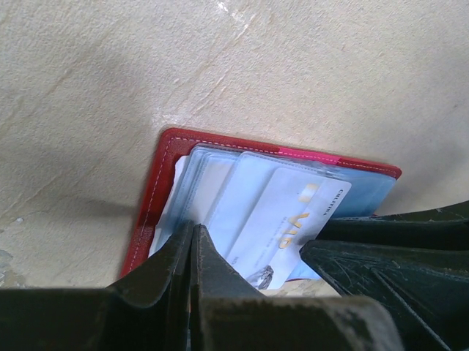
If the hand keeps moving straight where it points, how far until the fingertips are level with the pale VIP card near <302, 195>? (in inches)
Around 0.9 inches forward.

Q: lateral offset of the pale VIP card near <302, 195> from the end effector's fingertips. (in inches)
Approximately 2.2 inches to the right.

